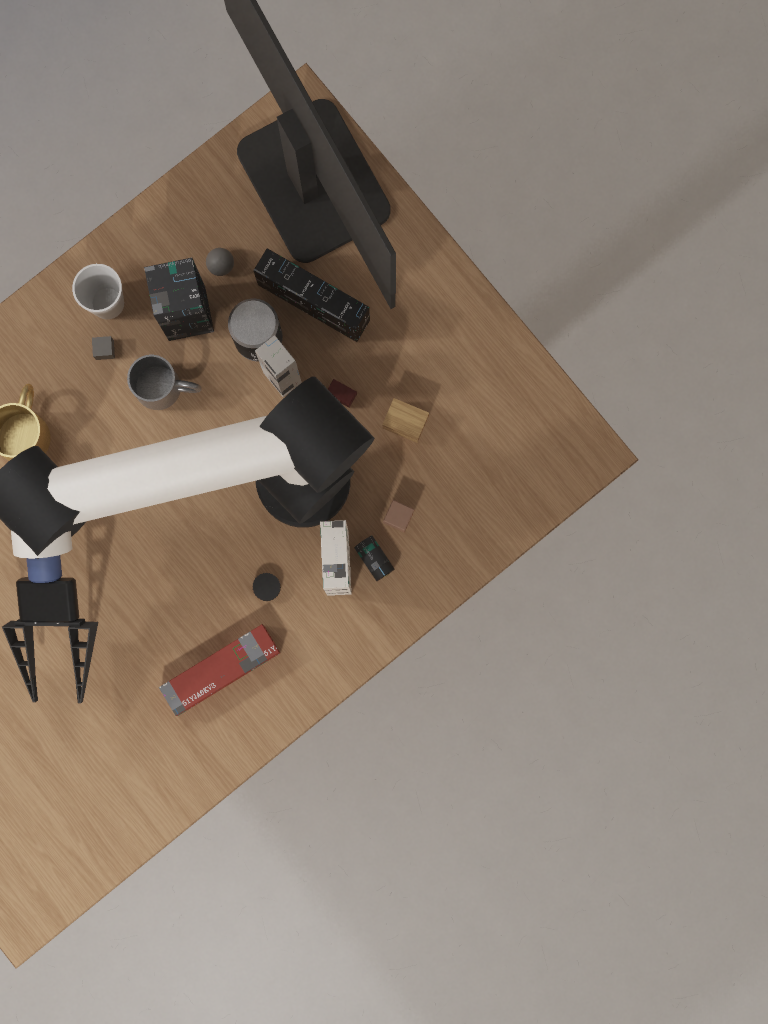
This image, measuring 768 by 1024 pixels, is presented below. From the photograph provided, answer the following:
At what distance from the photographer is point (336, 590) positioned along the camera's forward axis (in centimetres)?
264.4

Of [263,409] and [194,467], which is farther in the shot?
[263,409]

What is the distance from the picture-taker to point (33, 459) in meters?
2.537

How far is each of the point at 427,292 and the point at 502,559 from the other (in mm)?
423

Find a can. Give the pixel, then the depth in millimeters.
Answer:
[253, 326], 2682 millimeters

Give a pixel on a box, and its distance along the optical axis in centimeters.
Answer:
[278, 366], 260.8 centimeters

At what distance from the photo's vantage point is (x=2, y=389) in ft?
9.138

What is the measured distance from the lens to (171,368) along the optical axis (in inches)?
106.62

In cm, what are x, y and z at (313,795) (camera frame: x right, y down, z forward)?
(-13.4, 54.0, 350.3)

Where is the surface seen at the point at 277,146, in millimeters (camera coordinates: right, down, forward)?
(-163, -559, 2814)

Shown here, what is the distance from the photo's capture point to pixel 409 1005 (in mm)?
3461

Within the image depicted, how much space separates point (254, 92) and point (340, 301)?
1.104 meters

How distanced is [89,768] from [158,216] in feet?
2.763

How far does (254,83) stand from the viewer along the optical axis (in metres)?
3.653

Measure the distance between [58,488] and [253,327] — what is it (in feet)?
1.262

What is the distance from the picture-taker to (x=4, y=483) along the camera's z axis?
2.518 m

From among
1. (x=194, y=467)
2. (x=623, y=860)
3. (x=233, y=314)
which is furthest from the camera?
(x=623, y=860)

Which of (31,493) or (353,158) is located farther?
(353,158)

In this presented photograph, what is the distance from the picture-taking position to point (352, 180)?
7.771ft
